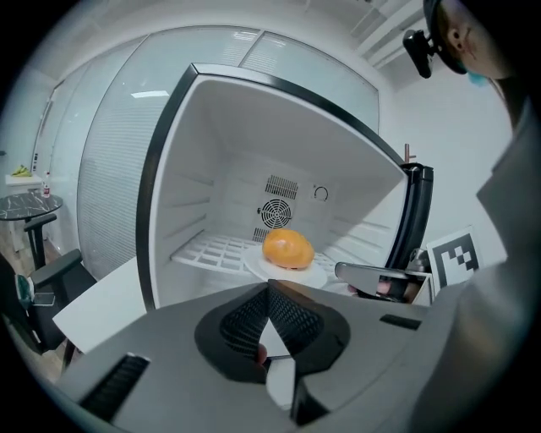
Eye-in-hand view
Operator: Find the distance between point 263,144 and the camera. Roughly is fine.
Robot: 25 cm
Operator: I'd like to know the distance between point 170,278 and point 263,144. Roughly is fine.
Robot: 30 cm
Operator: What's the z-distance of point 338,238 from the camera? Roughly is fine.
Robot: 32 cm
